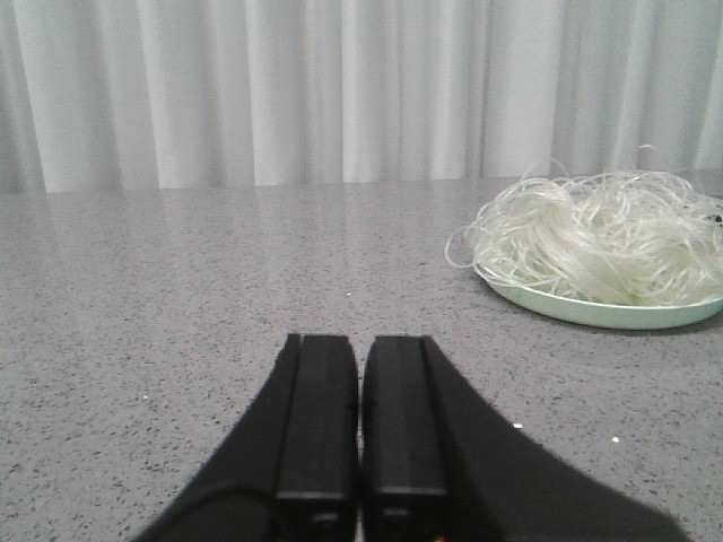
Input: I need to know which of the vermicelli at pixel (592, 237) and the surface at (247, 378) is farther from the camera.
Output: The vermicelli at pixel (592, 237)
Input: I want to know how far the surface at (679, 306) is from the camera. No need to be exact. Don't use digits.
Output: Three hundred forty millimetres
Input: Which is closer to where the photo was taken from, the surface at (69, 35) or the surface at (350, 271)?
Output: The surface at (350, 271)
Input: How far back from the lens is the surface at (706, 45)? No need to be exact. Don't use digits.
Output: Seven hundred eighty-nine millimetres
Input: The vermicelli at pixel (592, 237) is how far from the surface at (69, 35)? No need to be exact. Don't use digits.
Output: Six hundred seventy-nine millimetres
Input: Along the viewing direction, how far away is the surface at (223, 306)? No need to be exact. Don't use digits.
Output: Four hundred one millimetres
Input: Give me the depth of the surface at (538, 359). No need to be exact. Don't use digits.
Output: Three hundred twenty-three millimetres
Input: If you measured straight from the surface at (538, 359) to the surface at (223, 306) with a ruler, what would you get? No need to be exact. Don't use digits.
Output: Two hundred eighteen millimetres
